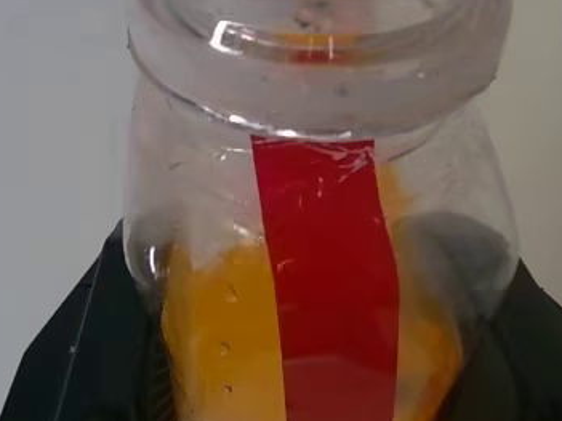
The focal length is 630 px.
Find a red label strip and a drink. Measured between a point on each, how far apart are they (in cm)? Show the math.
Red label strip: at (317, 260), depth ≈ 6.2 cm
Drink: at (220, 386), depth ≈ 6.5 cm
Difference in the image plane ≈ 1.7 cm
Depth difference = 6.5 - 6.2 = 0.3 cm
Distance = √(difference in the image plane² + depth difference²) = √(1.7² + 0.3²) = 1.7 cm
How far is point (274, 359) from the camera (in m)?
0.061
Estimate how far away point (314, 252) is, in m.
0.062
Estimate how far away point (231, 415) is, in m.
0.067
